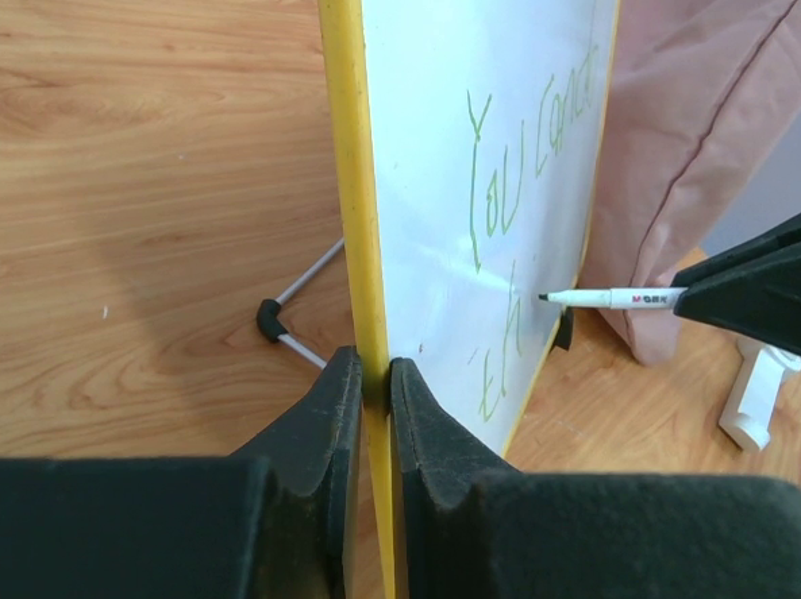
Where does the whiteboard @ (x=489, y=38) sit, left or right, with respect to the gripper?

right

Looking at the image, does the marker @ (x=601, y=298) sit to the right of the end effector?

Yes

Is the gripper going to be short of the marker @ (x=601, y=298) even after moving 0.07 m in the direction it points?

Yes

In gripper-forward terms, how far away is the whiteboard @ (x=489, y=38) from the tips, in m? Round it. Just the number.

0.08

